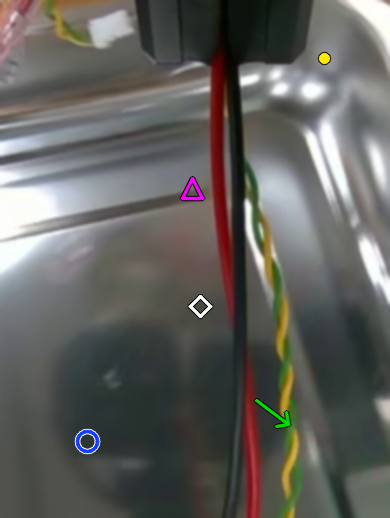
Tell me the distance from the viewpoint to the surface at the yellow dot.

22 cm

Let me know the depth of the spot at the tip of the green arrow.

18 cm

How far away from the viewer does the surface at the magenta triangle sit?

22 cm

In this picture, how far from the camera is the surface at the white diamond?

20 cm

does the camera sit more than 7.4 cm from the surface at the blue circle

yes

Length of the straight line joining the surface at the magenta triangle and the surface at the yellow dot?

6 cm

